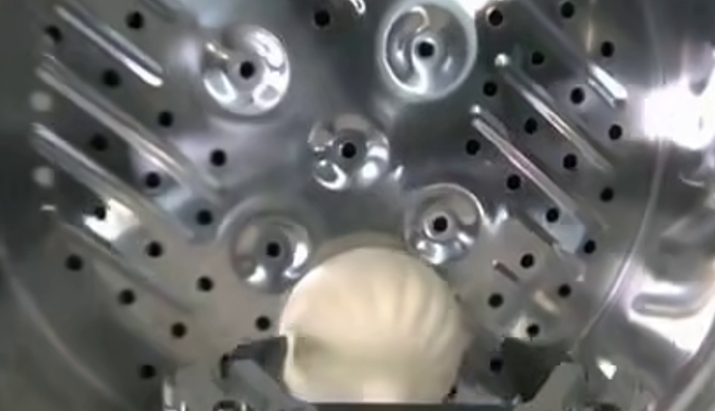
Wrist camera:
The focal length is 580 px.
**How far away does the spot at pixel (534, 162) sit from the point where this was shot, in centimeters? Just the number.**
27.0

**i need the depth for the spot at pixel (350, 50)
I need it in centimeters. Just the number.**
25.0

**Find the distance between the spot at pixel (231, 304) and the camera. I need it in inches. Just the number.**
10.5

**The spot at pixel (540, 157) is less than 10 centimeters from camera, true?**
No.

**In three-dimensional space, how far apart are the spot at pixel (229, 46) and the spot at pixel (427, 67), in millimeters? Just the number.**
86

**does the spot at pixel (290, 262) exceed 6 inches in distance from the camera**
Yes.

